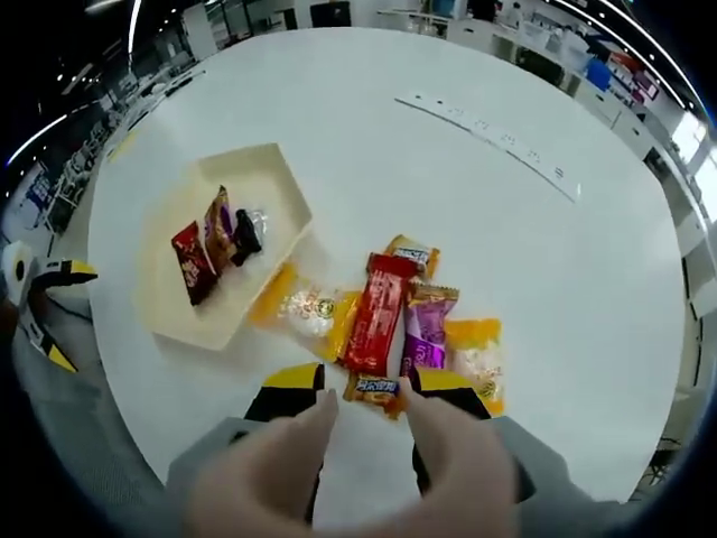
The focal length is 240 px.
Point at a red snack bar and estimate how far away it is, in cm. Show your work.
Position in the image: (389, 274)
Endpoints: (365, 372), (395, 257)
Apparent size = √((395 − 365)² + (372 − 257)²) = 119 px
Physical size ≈ 8.1 cm
Depth = focal length × physical size / apparent size = 240 × 8.1 / 119 = 16.3 cm
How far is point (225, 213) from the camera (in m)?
0.181
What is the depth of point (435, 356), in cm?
13.9
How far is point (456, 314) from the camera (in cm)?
16.5
